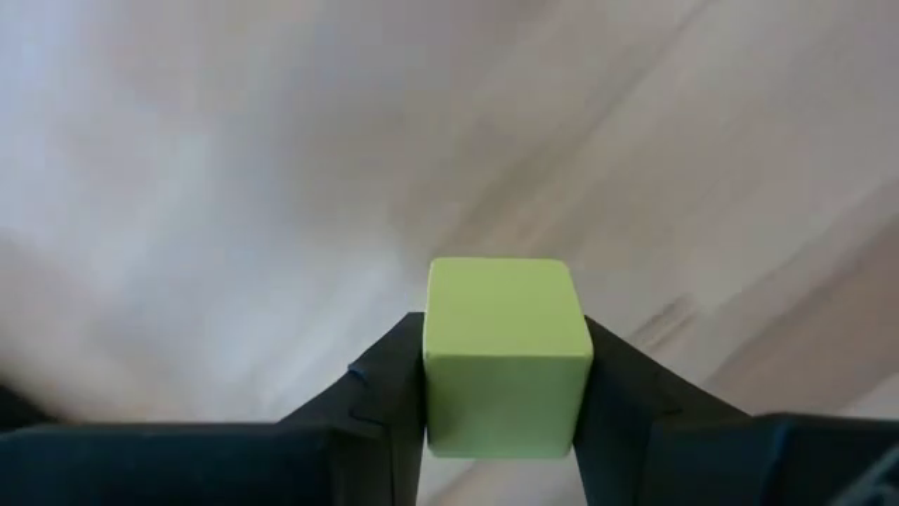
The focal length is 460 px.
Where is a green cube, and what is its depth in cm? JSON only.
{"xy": [506, 353], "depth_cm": 7.9}
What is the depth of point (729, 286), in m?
0.14
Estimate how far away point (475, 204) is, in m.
0.13
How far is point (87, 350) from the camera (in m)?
0.15
